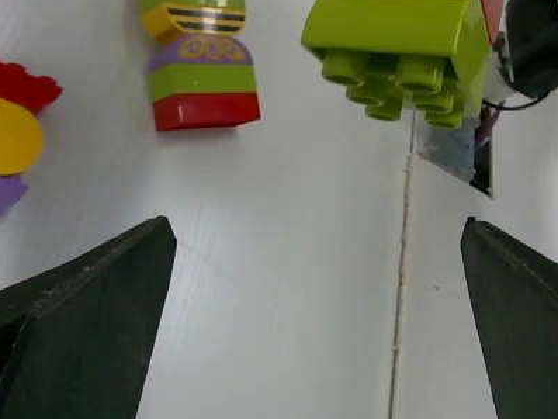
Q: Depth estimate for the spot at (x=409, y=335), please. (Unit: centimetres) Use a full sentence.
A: The distance from the camera to the spot at (x=409, y=335) is 46 centimetres.
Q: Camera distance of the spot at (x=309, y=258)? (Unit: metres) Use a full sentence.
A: The range from the camera to the spot at (x=309, y=258) is 0.42 metres.
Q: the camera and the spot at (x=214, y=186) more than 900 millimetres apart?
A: No
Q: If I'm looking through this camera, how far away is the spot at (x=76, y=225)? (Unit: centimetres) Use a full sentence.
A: In camera coordinates, the spot at (x=76, y=225) has a depth of 33 centimetres.
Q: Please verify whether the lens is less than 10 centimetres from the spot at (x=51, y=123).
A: No
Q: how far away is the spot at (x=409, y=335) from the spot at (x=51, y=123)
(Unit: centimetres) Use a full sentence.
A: The Euclidean distance from the spot at (x=51, y=123) to the spot at (x=409, y=335) measures 32 centimetres.
